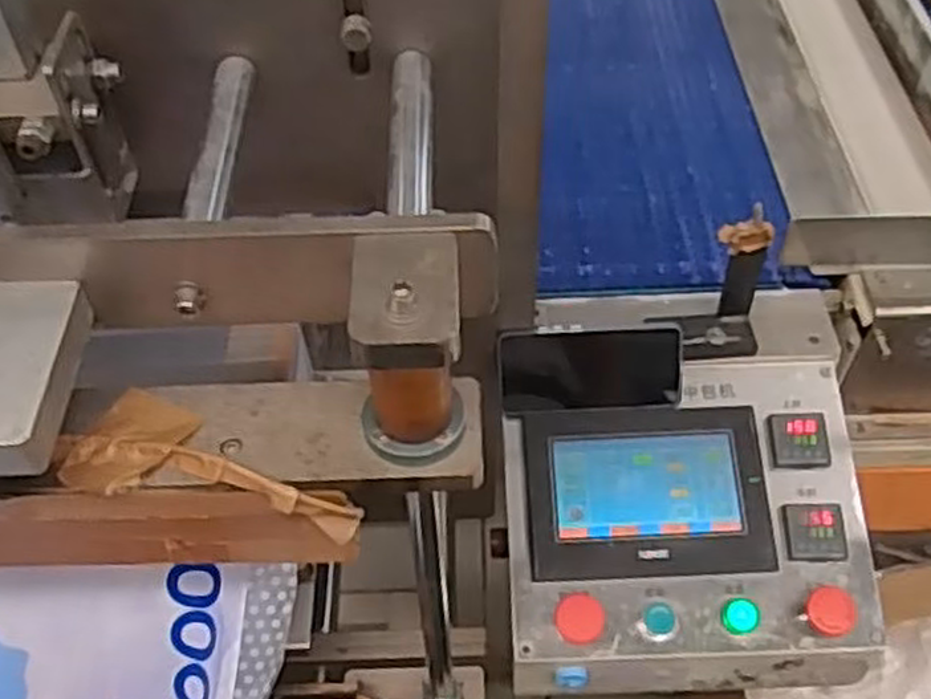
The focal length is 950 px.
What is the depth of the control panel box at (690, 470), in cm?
83.8
